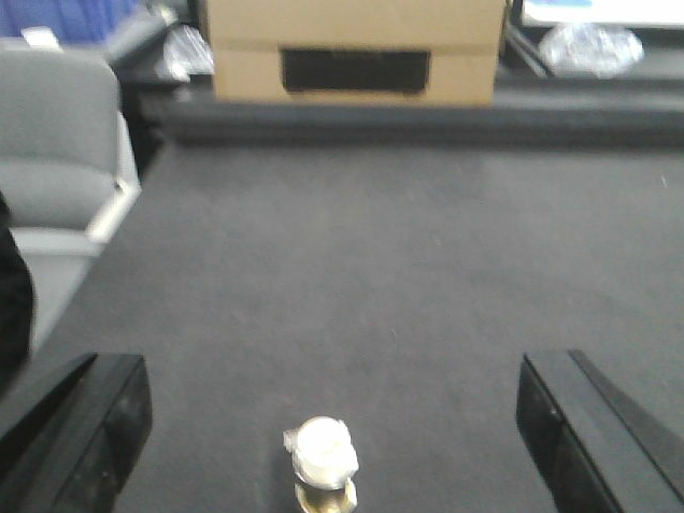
What's the distance from my viewpoint to the spot at pixel x=368, y=139?
[A] 43.1 cm [B] 132.3 cm [C] 91.1 cm [D] 62.7 cm
Answer: [C]
What's the distance from my viewpoint to the spot at pixel x=347, y=371?
[A] 23.2 cm [B] 50.6 cm [C] 10.6 cm [D] 110.3 cm
Answer: [B]
What's the distance from my viewpoint to the spot at pixel x=656, y=392?
[A] 49.6 cm [B] 91.1 cm [C] 27.0 cm
Answer: [A]
